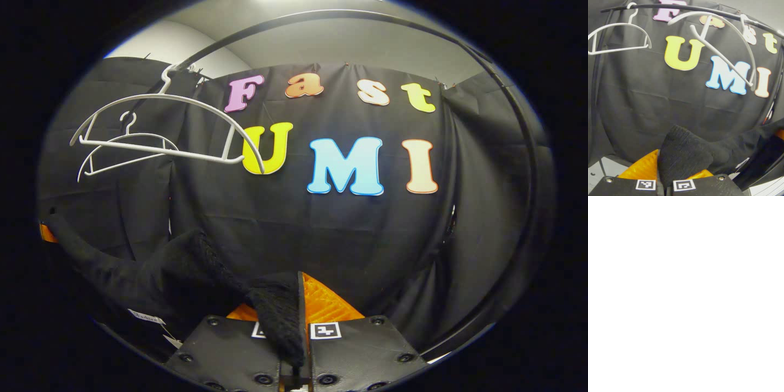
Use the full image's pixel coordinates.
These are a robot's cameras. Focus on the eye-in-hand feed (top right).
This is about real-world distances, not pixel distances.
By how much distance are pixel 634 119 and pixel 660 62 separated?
2.105 ft

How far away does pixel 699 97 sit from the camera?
1051 millimetres

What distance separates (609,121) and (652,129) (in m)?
0.446

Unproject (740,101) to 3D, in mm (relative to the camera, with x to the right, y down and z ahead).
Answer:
(512, 52, 1072)

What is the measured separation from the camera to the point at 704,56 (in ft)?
3.171

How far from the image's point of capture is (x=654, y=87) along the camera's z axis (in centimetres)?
101.5

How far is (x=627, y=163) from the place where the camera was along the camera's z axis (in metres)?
1.085

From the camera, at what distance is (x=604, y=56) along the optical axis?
2.817 feet

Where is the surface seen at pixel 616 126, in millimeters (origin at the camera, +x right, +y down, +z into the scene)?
(-671, 348, 1050)

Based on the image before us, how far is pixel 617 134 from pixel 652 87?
68.1cm

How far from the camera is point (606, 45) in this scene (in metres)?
0.843

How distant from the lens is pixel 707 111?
3.558 ft

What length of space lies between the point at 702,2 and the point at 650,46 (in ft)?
2.353

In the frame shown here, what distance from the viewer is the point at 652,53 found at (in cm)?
94.3
